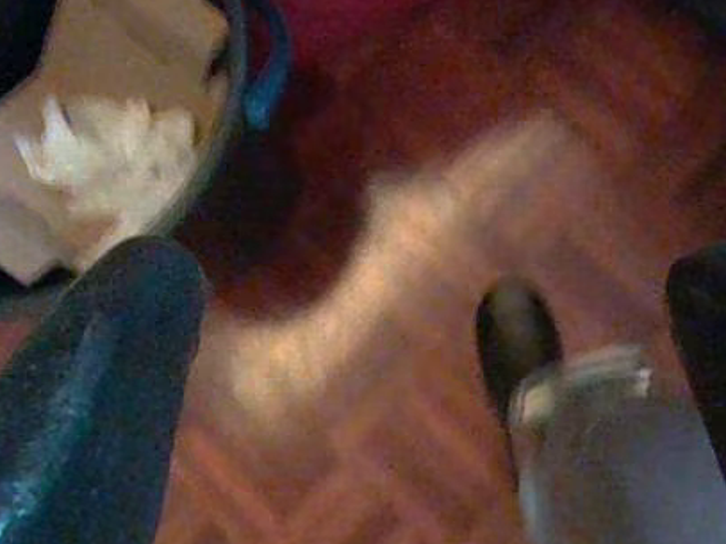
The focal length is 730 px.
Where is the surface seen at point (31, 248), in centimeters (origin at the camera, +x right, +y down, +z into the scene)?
(-24.1, -1.7, 52.2)

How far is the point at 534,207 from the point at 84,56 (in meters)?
0.40

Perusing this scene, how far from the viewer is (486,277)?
64.8cm

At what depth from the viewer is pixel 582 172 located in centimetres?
64.8

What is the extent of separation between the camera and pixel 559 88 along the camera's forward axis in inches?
26.00

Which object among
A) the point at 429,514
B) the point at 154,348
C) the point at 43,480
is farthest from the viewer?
the point at 429,514

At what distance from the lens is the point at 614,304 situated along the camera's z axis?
0.63m

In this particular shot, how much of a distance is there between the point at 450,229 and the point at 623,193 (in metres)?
0.16

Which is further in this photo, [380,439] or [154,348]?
[380,439]

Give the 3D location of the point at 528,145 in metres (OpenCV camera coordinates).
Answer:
(0.153, -0.118, 0.656)

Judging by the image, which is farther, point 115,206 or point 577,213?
point 577,213

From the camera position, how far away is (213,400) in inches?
26.24

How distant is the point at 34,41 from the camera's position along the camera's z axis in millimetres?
556

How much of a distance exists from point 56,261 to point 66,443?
1.659ft

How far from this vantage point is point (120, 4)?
52.3 cm

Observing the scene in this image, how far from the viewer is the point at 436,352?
2.110 feet

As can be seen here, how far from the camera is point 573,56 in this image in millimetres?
660

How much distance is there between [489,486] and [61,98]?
0.48 m

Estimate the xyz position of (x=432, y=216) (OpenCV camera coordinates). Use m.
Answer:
(0.063, -0.051, 0.661)

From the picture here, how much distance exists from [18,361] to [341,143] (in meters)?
0.62

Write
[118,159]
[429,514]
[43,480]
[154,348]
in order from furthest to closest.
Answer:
[429,514] > [118,159] > [154,348] > [43,480]

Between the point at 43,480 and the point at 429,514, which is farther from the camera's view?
the point at 429,514

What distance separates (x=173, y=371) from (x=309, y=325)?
57.7 centimetres
